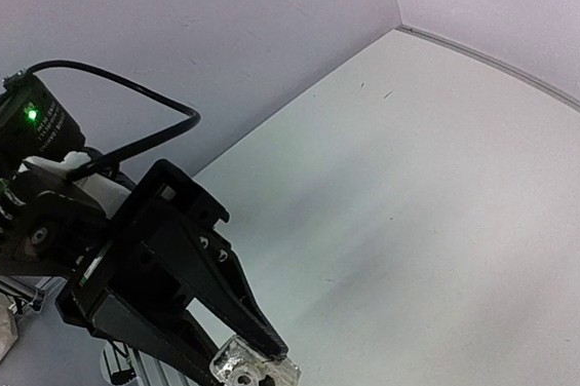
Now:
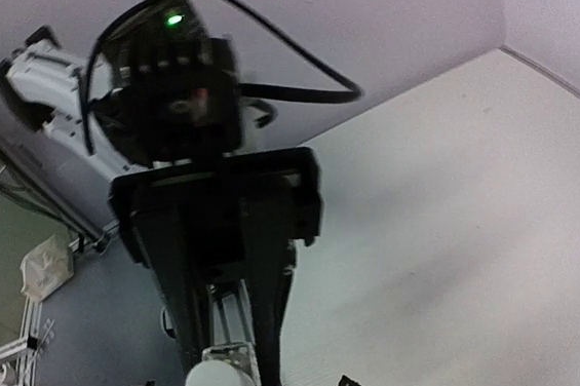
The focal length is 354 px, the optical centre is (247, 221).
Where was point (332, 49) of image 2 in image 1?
[219, 66]
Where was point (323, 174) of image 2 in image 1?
[232, 193]
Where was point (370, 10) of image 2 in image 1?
[252, 19]
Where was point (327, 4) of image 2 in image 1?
[207, 22]
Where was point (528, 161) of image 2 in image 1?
[437, 139]
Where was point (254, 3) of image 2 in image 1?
[132, 37]
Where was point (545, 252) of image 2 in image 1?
[468, 228]
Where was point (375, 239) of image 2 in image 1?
[290, 251]
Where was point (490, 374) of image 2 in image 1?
[430, 365]
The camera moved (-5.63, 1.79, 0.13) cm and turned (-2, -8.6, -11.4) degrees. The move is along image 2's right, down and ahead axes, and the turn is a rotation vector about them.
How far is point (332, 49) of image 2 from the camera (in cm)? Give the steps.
In image 1: (219, 66)
Lens distortion: too large to triangulate
Estimated depth ~ 56.7 cm
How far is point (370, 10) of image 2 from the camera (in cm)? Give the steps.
In image 1: (252, 19)
Lens distortion: too large to triangulate
Estimated depth ~ 52.3 cm
